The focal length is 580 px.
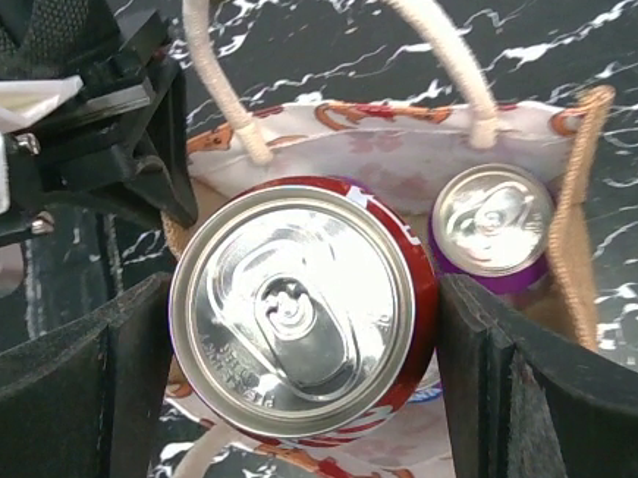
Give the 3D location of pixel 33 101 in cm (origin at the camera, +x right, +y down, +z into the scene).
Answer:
(-8.0, -3.8, 16.2)

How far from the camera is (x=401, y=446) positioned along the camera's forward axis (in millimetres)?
235

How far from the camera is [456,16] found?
41.4cm

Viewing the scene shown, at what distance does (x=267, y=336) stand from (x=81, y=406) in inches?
1.84

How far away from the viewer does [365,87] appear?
16.76 inches

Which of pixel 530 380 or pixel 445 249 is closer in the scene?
pixel 530 380

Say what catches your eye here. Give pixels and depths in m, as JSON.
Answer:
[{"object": "red can", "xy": [304, 310], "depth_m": 0.123}, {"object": "purple can", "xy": [495, 222], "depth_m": 0.261}]

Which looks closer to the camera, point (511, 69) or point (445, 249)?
point (445, 249)

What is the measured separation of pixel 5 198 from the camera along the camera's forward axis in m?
0.138

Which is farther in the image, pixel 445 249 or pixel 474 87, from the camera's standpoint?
pixel 445 249

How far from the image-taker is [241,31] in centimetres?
47.2

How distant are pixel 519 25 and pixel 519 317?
13.75 inches

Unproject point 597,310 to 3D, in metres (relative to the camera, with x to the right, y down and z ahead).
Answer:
(0.170, 0.043, 0.345)

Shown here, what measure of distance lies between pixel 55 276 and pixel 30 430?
0.449 meters

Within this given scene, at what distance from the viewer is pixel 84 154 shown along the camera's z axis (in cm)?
17.8

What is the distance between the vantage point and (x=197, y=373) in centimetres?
12.7

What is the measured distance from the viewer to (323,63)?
441mm
